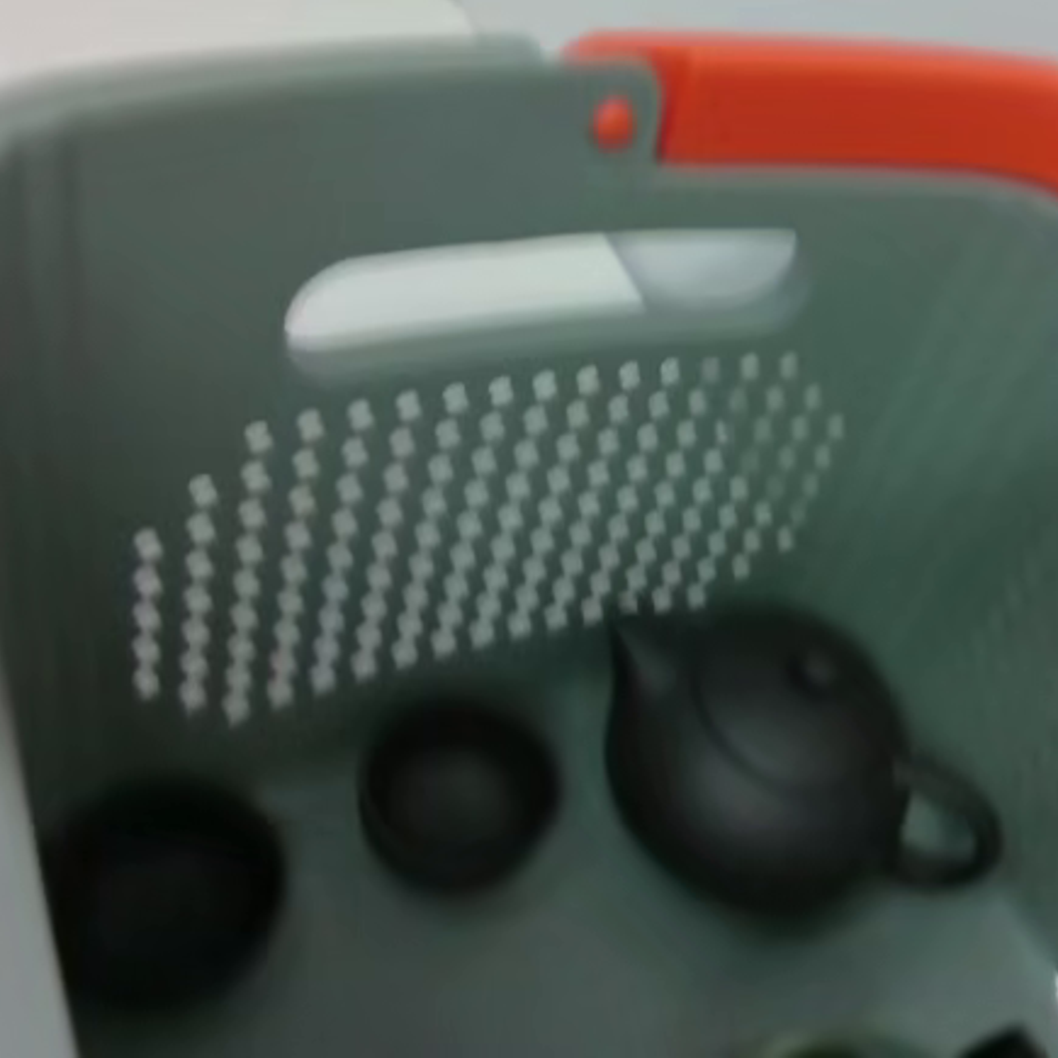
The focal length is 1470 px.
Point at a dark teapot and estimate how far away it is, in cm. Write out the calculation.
Position in the image: (769, 777)
Edges: (784, 612), (814, 909)
Apparent size = sqrt((814 - 784)^2 + (909 - 612)^2) = 299 px
Actual size: about 7.3 cm
Distance from the camera = focal length * actual size / apparent size = 1470 * 7.3 / 299 = 35.9 cm
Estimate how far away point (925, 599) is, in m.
0.398
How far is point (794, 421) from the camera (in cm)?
35.7
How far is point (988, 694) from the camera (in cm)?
39.2
